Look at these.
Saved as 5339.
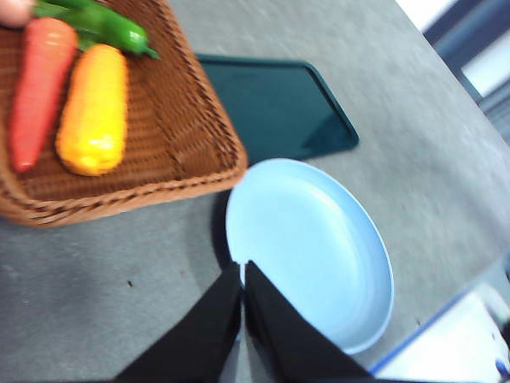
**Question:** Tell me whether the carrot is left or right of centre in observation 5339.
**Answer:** Left

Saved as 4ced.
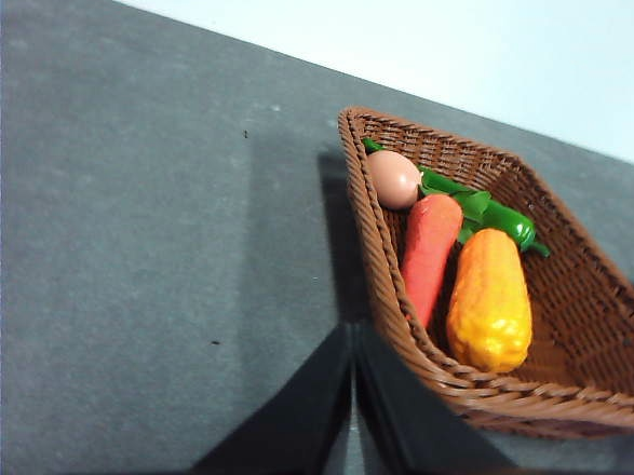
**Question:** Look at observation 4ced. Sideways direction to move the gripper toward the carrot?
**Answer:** Right

